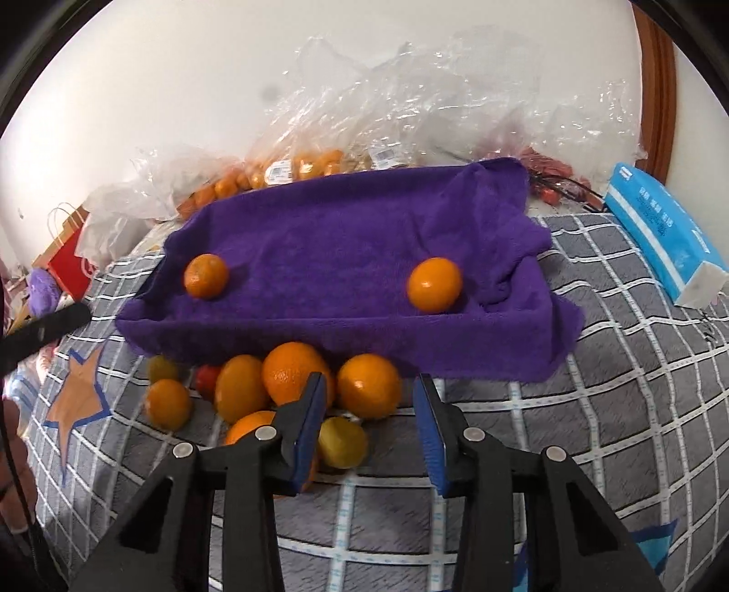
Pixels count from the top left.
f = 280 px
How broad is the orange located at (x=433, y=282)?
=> Just about 3.1 cm.
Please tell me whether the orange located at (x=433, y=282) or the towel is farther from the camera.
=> The towel is more distant.
